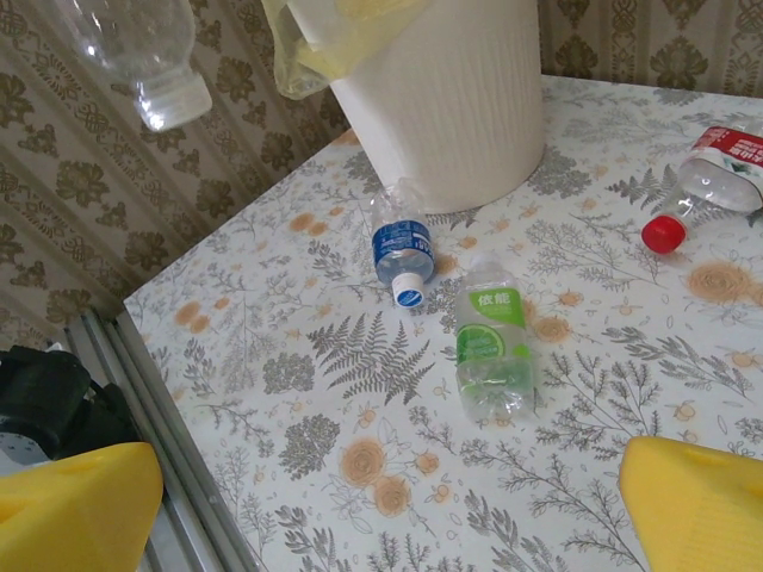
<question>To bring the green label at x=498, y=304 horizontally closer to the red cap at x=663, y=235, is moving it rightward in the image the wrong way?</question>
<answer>no</answer>
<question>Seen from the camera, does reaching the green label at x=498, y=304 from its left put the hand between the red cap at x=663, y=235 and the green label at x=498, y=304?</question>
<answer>no</answer>
